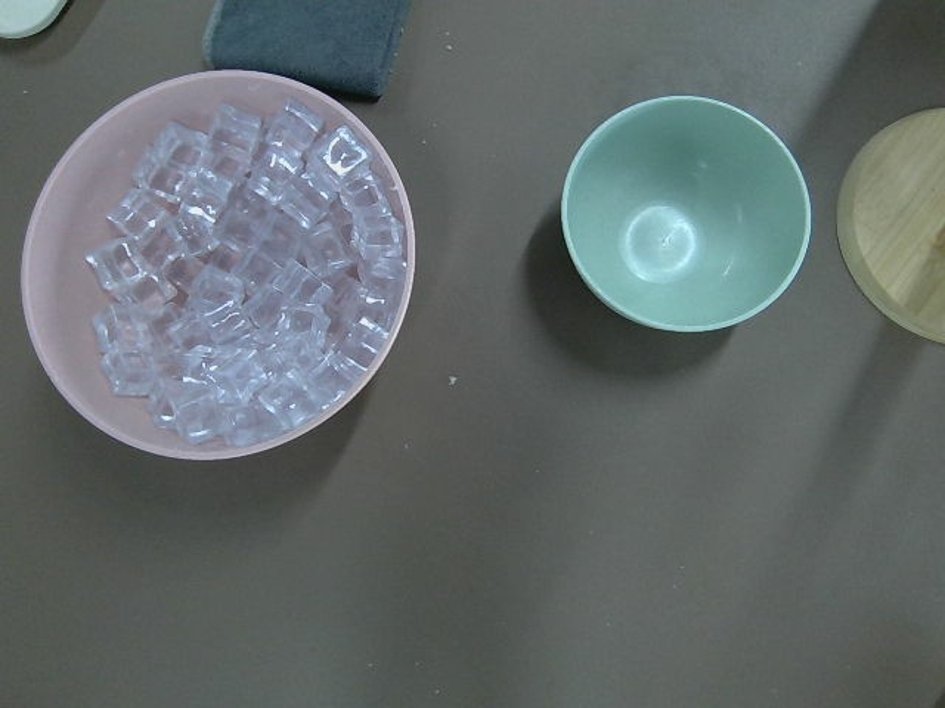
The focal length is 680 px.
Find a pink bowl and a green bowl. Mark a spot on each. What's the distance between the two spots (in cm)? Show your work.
Pink bowl: pixel (90, 177), depth ≈ 35.9 cm
Green bowl: pixel (687, 202), depth ≈ 41.6 cm
Gap in the image plane ≈ 33.2 cm
Depth gap = 41.6 - 35.9 = 5.7 cm
Distance = √(gap in the image plane² + depth gap²) = √(33.2² + 5.7²) = 33.7 cm
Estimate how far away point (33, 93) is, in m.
0.461
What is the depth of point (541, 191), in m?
0.435
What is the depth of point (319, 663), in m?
0.395
